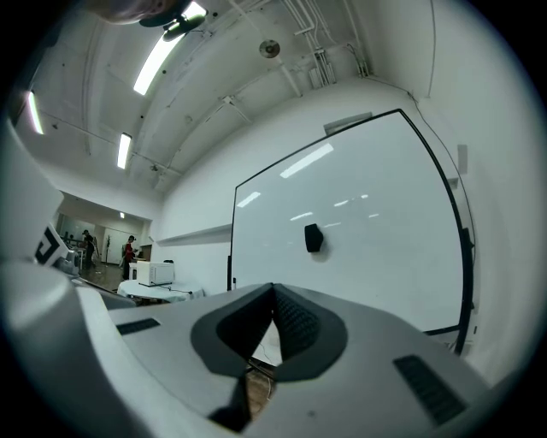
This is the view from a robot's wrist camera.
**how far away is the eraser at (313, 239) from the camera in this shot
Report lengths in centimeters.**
about 49 centimeters

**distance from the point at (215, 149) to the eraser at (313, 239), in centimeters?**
about 240 centimeters

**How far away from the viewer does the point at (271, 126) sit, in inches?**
about 55 inches

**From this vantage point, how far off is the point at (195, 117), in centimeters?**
about 175 centimeters

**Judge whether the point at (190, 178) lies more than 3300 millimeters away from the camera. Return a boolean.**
false

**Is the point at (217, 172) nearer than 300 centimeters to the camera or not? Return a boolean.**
true

